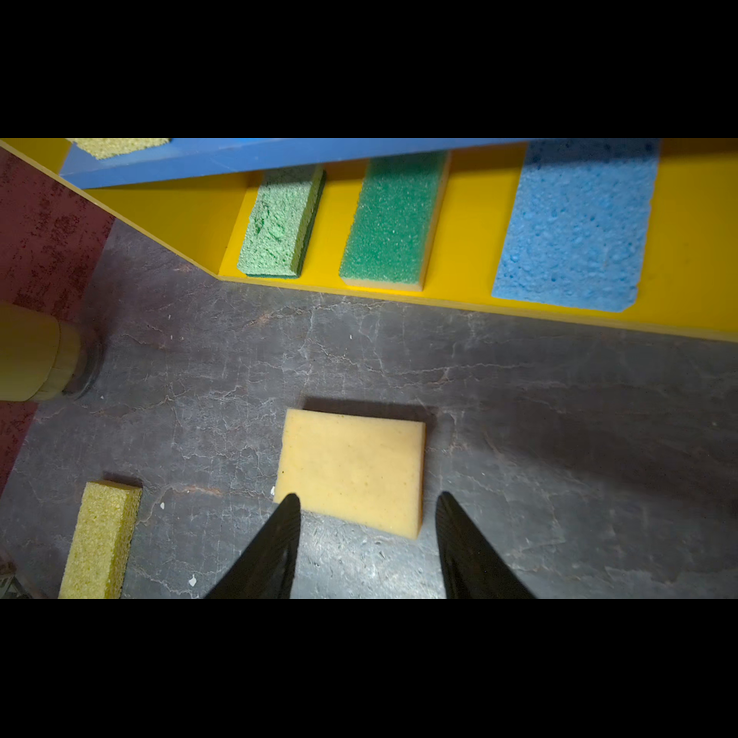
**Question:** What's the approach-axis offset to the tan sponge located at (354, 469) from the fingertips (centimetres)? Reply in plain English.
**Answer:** Roughly 7.5 centimetres.

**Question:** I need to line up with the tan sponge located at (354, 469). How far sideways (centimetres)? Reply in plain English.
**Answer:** About 0.6 centimetres to the left, I think.

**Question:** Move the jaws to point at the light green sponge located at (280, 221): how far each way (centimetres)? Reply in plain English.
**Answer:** Move the gripper 8.1 centimetres to the left and 8.8 centimetres up.

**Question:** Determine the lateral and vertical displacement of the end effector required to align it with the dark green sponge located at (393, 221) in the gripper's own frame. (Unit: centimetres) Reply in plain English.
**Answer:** 2.6 centimetres to the right and 8.8 centimetres up in the end effector's frame.

